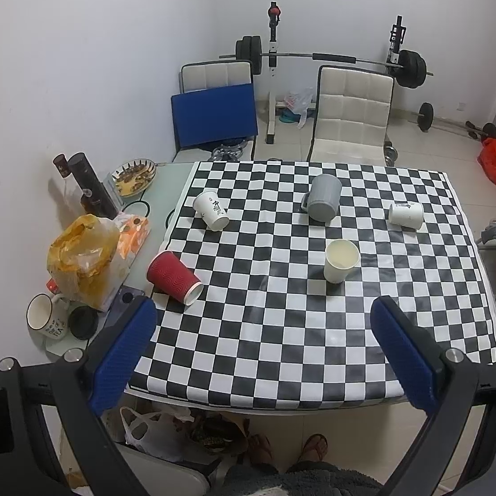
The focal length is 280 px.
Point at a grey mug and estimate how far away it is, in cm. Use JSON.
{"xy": [322, 197], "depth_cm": 67.0}
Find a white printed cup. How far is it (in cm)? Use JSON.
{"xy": [211, 210], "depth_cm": 67.5}
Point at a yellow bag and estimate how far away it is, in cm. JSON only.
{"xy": [81, 264], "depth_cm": 39.8}
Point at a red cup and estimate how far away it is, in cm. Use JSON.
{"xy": [173, 277], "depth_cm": 54.1}
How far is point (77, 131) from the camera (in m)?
0.637
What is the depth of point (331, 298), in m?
0.573
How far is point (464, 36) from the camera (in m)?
1.641
